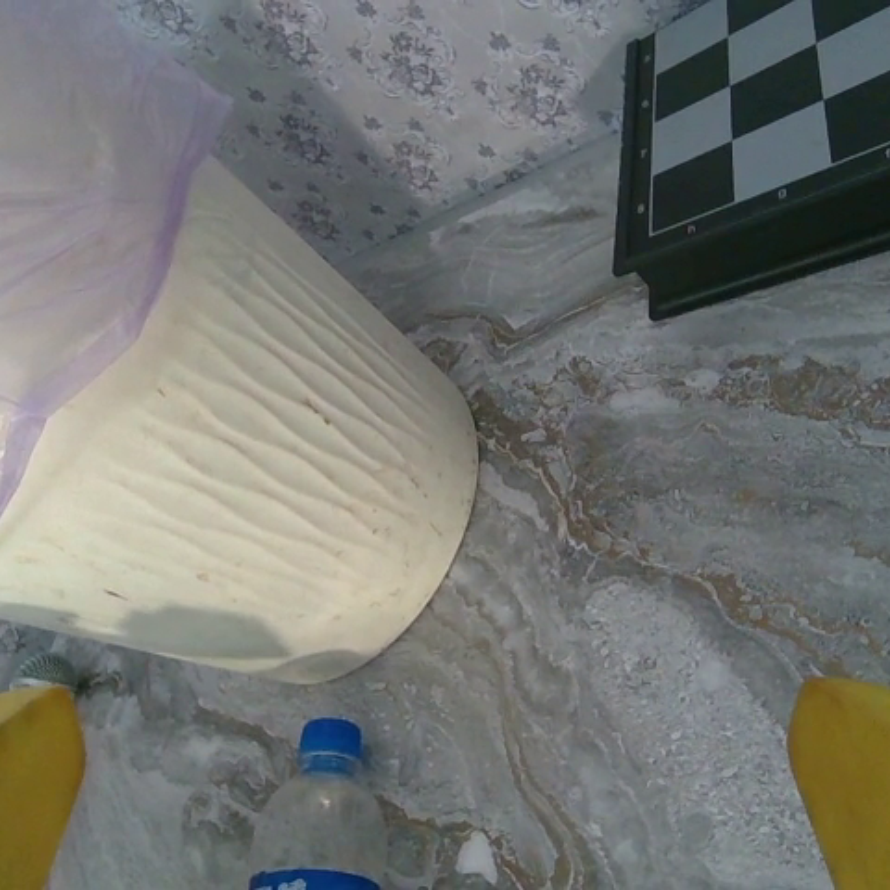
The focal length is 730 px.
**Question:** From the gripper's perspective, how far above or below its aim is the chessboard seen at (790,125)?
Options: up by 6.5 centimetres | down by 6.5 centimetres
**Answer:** up by 6.5 centimetres

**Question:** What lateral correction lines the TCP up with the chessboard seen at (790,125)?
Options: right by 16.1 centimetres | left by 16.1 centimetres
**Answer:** right by 16.1 centimetres

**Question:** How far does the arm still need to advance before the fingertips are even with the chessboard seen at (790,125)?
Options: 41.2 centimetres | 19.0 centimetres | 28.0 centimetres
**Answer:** 28.0 centimetres

